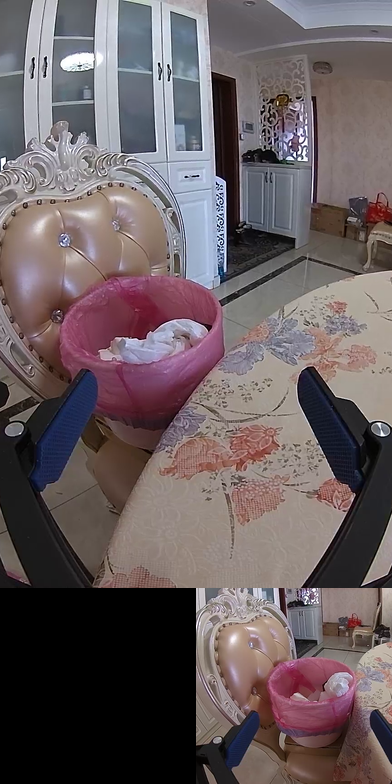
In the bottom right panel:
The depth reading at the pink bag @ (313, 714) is 27.8 centimeters.
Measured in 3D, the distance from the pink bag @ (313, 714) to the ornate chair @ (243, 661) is 21.3 centimeters.
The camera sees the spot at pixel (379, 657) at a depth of 49.8 centimeters.
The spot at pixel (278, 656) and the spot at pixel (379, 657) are 43.3 centimeters apart.
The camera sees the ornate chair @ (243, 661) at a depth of 32.5 centimeters.
